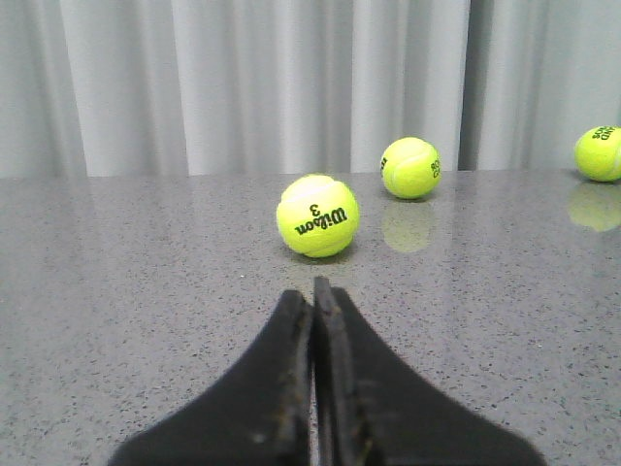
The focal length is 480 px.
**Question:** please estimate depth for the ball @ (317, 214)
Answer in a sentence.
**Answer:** The range from the camera to the ball @ (317, 214) is 35.8 cm.

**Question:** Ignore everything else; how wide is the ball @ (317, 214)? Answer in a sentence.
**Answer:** The ball @ (317, 214) is roughly 6.4 cm across.

